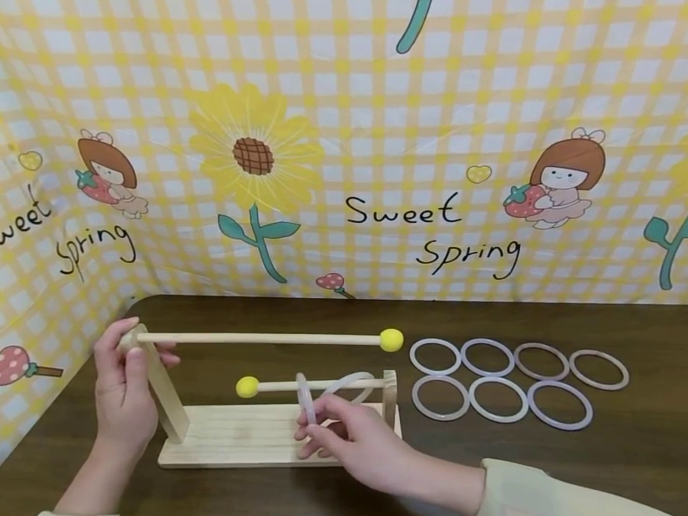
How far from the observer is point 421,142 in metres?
0.49

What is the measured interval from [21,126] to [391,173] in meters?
0.50

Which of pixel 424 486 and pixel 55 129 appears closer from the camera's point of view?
pixel 424 486

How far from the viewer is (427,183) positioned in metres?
0.53

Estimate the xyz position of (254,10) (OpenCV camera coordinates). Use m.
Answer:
(-0.092, -0.281, 0.412)

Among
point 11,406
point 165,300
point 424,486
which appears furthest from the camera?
point 165,300

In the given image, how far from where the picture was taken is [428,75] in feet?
1.44

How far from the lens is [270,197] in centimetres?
57.6

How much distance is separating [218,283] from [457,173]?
0.45 meters

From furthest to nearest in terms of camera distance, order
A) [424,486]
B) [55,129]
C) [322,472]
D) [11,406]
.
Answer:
[55,129] > [11,406] > [322,472] > [424,486]

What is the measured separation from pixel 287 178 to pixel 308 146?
0.06m

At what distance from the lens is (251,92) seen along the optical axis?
47.6cm

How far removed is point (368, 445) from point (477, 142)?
390 millimetres

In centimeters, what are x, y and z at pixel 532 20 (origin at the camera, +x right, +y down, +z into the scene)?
(19.3, -27.1, 41.2)

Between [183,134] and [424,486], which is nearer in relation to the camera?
[424,486]

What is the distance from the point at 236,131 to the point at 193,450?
16.86 inches

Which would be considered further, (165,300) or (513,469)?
(165,300)

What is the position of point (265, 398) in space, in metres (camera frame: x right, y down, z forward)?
(-0.107, 0.213, 0.560)

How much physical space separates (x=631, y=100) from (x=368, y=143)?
1.017ft

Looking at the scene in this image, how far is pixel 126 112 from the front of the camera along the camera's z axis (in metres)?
0.52

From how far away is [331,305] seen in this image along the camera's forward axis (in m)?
0.73

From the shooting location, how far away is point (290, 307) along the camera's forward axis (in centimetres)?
72.3

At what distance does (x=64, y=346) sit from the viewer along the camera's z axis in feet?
1.90
